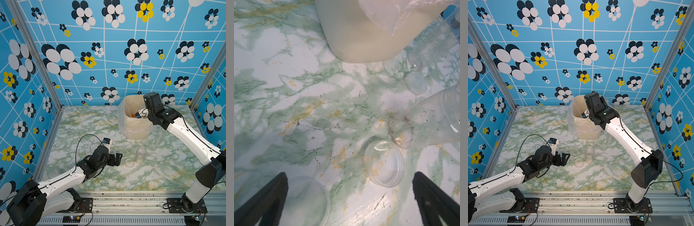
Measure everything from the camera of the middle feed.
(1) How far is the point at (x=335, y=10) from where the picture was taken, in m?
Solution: around 0.186 meters
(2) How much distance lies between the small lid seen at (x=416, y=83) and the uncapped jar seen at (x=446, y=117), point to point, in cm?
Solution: around 17.6 centimeters
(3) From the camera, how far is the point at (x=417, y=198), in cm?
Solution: around 9.2 centimeters
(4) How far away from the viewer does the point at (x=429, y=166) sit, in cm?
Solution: around 25.7 centimeters
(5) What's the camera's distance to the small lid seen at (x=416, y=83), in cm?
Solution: around 30.8 centimeters
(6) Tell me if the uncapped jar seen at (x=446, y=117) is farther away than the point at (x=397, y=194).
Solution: no
